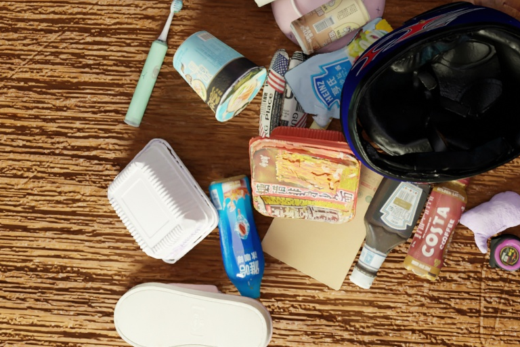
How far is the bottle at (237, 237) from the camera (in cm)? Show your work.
Edge pixels: (228, 178), (251, 297)
True size ~ 19.3 cm
Size in the image = sqrt((251 - 228)**2 + (297 - 178)**2) = 121 px
Focal length ~ 620 px
Depth = focal length * true size / size in the image = 620 * 19.3 / 121 = 98.9 cm
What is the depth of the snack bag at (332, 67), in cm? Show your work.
Edge pixels: (293, 93), (392, 29)
True size ~ 18.8 cm
Size in the image = sqrt((392 - 293)**2 + (93 - 29)**2) = 118 px
Depth = focal length * true size / size in the image = 620 * 18.8 / 118 = 98.8 cm
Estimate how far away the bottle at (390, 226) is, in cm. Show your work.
Edge pixels: (408, 182), (361, 287)
True size ~ 18.3 cm
Size in the image = sqrt((408 - 361)**2 + (287 - 182)**2) = 115 px
Depth = focal length * true size / size in the image = 620 * 18.3 / 115 = 98.7 cm
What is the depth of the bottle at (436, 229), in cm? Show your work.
Edge pixels: (460, 179), (422, 277)
True size ~ 16.6 cm
Size in the image = sqrt((460 - 422)**2 + (277 - 179)**2) = 105 px
Depth = focal length * true size / size in the image = 620 * 16.6 / 105 = 98.0 cm
